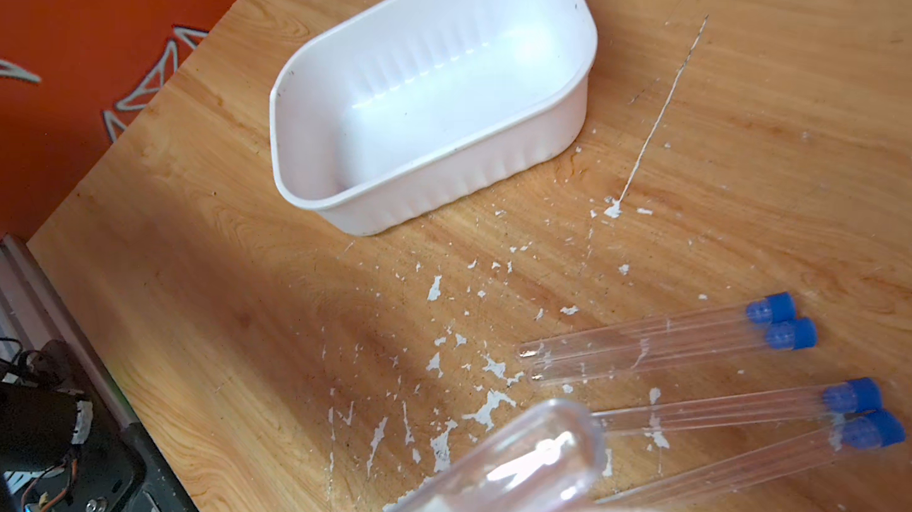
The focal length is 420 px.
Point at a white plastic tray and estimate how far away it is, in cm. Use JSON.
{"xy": [445, 171], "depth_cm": 29.9}
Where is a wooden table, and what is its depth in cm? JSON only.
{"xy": [807, 113], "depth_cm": 28.7}
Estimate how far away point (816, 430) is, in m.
0.23
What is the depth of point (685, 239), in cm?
28.2
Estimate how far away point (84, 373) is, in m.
0.40
